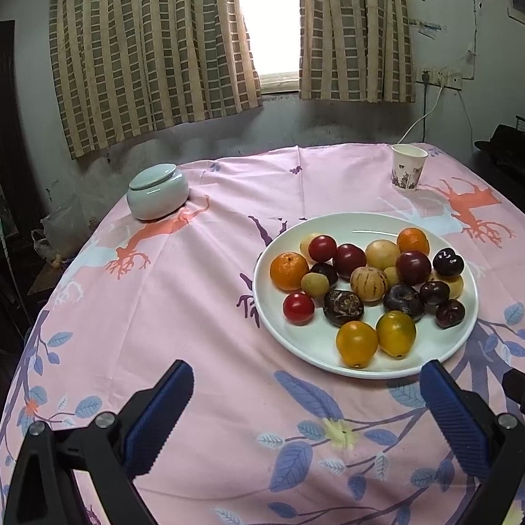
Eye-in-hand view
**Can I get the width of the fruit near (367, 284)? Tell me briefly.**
roughly 4.2 cm

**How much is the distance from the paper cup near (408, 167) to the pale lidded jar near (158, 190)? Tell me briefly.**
My estimate is 47.6 cm.

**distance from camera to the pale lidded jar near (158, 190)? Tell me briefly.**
Depth: 46.8 cm.

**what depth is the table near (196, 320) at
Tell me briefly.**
Somewhere near 30.7 cm.

